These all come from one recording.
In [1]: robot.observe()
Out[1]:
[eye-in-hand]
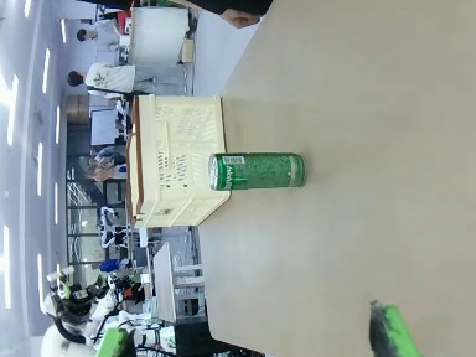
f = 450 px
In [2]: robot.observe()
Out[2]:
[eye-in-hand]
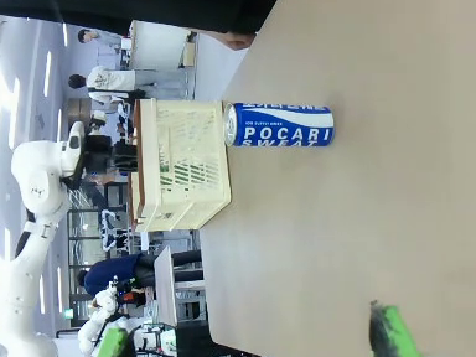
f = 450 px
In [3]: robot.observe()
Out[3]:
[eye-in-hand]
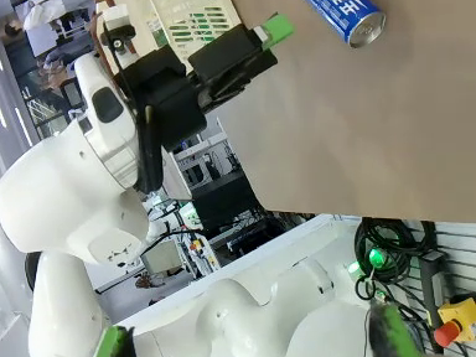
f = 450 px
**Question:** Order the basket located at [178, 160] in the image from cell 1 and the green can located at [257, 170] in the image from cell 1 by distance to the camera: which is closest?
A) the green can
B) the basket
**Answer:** A

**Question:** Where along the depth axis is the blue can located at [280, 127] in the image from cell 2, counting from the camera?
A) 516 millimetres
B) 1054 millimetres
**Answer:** A

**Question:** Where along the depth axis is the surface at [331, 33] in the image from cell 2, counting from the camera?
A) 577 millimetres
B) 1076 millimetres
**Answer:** A

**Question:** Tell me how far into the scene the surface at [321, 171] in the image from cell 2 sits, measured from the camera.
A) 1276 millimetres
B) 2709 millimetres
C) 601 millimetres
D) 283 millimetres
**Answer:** C

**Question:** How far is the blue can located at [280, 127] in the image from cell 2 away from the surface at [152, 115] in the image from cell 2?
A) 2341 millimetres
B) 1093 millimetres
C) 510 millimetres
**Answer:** C

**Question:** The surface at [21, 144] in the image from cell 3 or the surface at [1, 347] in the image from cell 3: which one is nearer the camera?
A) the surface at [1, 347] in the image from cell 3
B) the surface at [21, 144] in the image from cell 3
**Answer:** A

